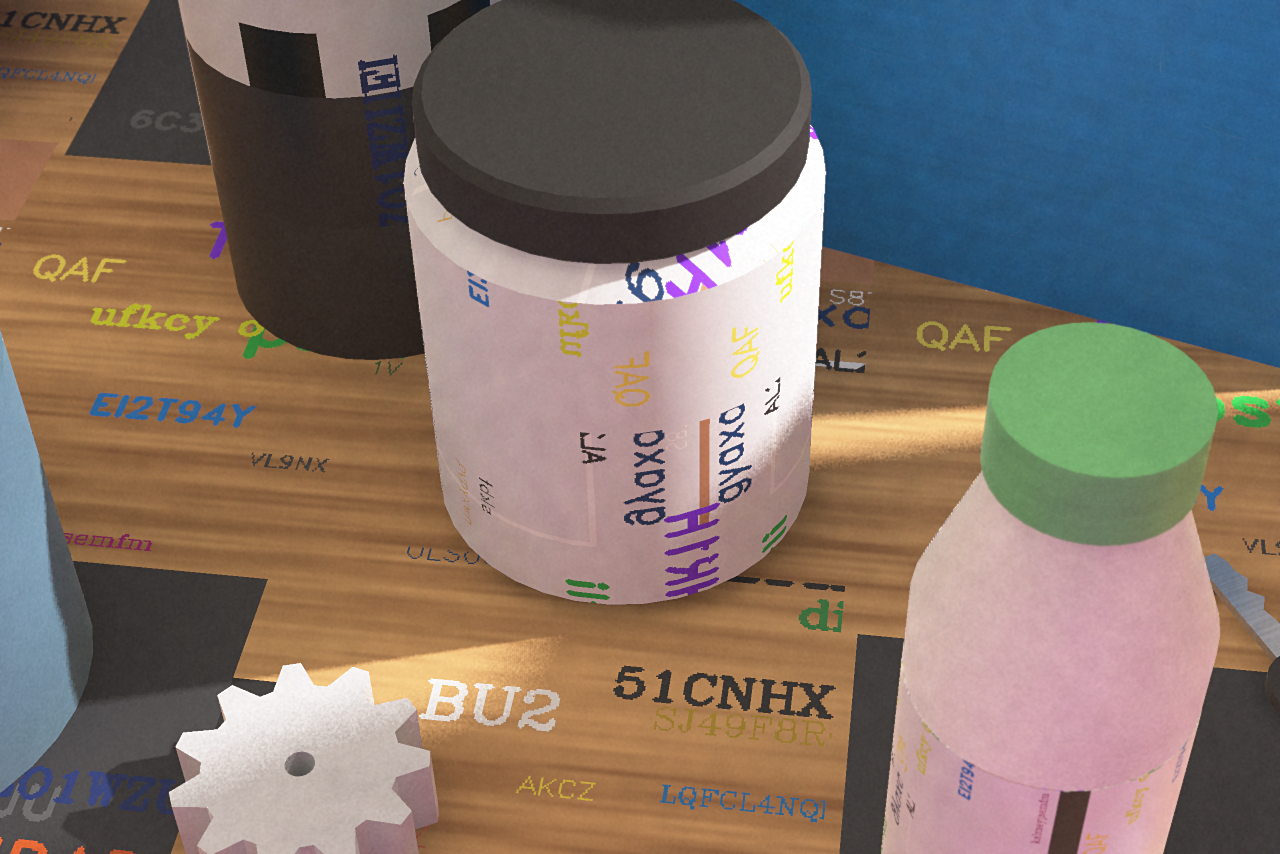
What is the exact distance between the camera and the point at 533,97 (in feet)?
1.262

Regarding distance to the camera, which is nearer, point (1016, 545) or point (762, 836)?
point (1016, 545)

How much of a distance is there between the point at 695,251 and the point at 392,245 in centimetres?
11.7

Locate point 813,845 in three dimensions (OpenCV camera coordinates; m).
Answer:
(0.033, 0.079, 0.395)

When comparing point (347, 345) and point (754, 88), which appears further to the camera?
point (347, 345)

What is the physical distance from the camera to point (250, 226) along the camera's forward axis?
479mm

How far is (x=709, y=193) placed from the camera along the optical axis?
0.366 metres

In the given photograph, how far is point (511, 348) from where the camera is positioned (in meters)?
0.387

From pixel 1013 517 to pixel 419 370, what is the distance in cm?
23.4

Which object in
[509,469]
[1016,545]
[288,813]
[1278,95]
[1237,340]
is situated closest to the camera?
[1016,545]

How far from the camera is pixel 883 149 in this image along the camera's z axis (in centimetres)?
49.4

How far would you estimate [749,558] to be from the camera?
43.5 centimetres

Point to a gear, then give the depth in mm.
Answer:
(306, 772), 395 mm

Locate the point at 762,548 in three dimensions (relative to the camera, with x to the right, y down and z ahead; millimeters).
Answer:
(26, 26, 437)

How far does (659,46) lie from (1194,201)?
0.464 ft

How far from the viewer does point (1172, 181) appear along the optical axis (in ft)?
1.527

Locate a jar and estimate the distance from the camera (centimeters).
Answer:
[618, 289], 37.3 centimeters

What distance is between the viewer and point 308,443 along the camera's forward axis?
0.475 meters

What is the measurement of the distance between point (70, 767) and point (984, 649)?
0.204 meters
